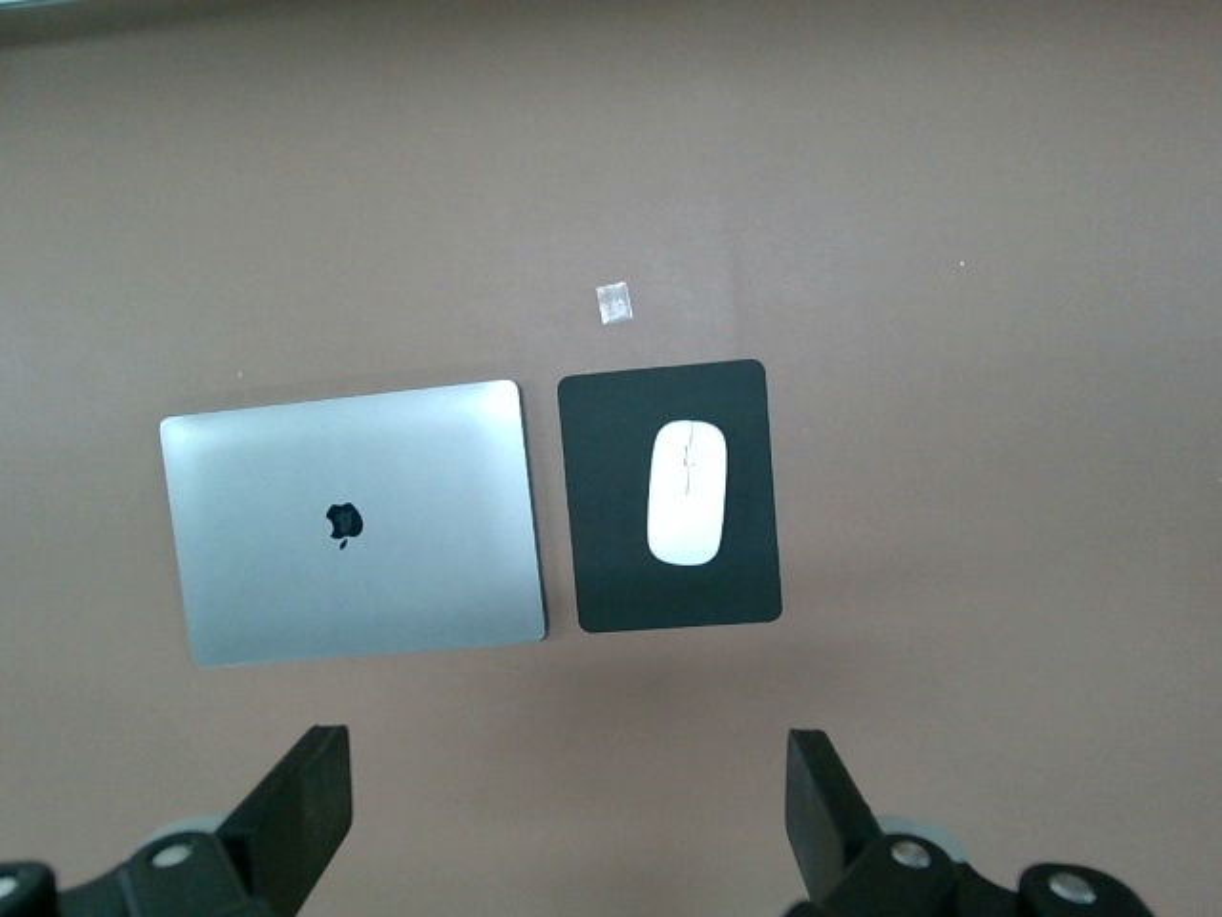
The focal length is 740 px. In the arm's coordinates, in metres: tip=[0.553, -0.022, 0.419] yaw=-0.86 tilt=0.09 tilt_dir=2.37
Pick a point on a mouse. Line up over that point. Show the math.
Mouse: at (688, 493)
Where the gripper would land: (654, 493)
Gap right in the image ≈ 0.026 m
Gap up in the image ≈ 0.000 m
Image right, in the arm's axes = (cos(yaw), sin(yaw)) = (cos(-0.86), sin(-0.86)) = (0.652, -0.758)
Image up, in the arm's axes = (-sin(yaw), cos(yaw)) = (0.758, 0.652)
Move = gap right × image right + gap up × image up = 0.026 × (0.652, -0.758) + 0.000 × (0.758, 0.652) = (0.017, -0.020) m
Goal = tip + move = (0.553, -0.022) + (0.017, -0.020) = (0.570, -0.042) m
Length of the move = √(0.017² + (-0.020)²) = 0.026 m
Lined up already (within 0.02 m)? 0.026 ≥ 0.02, so no
